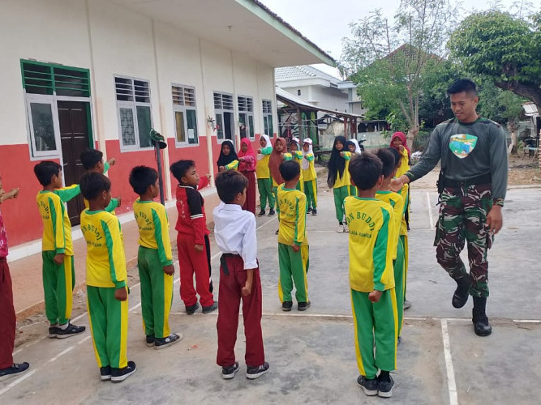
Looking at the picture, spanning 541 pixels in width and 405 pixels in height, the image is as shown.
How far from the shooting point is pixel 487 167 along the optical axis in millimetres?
3811

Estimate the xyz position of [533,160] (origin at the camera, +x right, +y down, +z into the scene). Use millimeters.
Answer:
(10966, -1743, 21042)

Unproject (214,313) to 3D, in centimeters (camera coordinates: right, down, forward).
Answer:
(-52, 103, 468)

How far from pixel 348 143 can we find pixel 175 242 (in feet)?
10.6

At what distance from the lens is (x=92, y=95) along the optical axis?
333 inches

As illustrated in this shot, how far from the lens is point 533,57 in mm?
17162

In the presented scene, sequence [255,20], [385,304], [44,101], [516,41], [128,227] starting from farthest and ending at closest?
[516,41], [255,20], [128,227], [44,101], [385,304]

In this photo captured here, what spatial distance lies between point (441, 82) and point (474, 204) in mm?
24409

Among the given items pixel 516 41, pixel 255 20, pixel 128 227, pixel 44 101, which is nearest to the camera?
pixel 44 101

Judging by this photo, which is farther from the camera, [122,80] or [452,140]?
[122,80]

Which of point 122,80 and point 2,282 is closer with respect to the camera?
point 2,282

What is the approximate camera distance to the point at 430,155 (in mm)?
4085

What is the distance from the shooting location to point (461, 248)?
402 centimetres

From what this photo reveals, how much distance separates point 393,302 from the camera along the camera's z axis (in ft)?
10.2

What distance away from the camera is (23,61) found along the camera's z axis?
6976 millimetres

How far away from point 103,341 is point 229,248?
1109mm

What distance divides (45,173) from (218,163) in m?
4.92

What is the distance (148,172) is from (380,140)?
28.4 meters

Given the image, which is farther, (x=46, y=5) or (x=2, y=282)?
(x=46, y=5)

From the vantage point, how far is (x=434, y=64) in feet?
76.9

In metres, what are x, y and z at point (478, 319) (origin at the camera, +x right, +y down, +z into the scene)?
(1.59, 0.90, 3.87)

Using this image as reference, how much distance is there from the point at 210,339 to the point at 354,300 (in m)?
1.44

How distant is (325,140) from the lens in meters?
29.2
